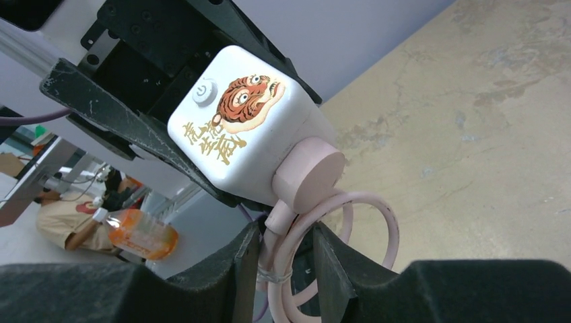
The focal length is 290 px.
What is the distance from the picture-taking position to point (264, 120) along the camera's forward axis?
0.12 metres

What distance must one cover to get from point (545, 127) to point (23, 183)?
4.375ft

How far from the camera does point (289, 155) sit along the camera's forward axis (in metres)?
0.13

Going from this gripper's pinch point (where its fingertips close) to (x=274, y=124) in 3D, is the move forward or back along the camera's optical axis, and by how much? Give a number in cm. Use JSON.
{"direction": "back", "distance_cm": 2.8}

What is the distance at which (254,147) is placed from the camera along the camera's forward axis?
0.394 feet

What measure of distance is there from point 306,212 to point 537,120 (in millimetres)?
360

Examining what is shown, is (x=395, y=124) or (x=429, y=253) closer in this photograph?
(x=429, y=253)

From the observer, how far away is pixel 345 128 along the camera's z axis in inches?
22.96

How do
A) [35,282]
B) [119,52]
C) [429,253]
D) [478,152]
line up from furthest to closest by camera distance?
1. [478,152]
2. [429,253]
3. [119,52]
4. [35,282]

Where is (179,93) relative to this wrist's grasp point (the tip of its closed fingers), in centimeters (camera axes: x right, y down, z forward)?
(-7.1, -7.3, 4.3)

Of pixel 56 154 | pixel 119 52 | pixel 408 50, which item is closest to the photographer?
pixel 119 52

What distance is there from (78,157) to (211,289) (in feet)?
4.50

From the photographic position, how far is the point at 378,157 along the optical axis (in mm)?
482

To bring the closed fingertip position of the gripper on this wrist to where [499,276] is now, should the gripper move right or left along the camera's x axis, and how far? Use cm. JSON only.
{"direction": "right", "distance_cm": 2.6}

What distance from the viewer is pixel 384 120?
0.52 meters

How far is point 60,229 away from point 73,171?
1.33 metres

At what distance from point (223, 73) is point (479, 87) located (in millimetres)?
427

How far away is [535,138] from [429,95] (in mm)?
181

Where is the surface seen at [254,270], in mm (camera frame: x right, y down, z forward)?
(-14, 39, 109)

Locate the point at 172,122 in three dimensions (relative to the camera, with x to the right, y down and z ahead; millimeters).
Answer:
(-58, -21, 143)

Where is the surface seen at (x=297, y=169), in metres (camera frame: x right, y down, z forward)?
(0.003, 0.002, 0.124)

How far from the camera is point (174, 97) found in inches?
7.54

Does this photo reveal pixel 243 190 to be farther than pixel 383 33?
No

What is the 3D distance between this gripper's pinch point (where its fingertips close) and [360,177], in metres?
0.35

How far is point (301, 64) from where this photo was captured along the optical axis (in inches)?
25.84

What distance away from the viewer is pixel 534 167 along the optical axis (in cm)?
31.6
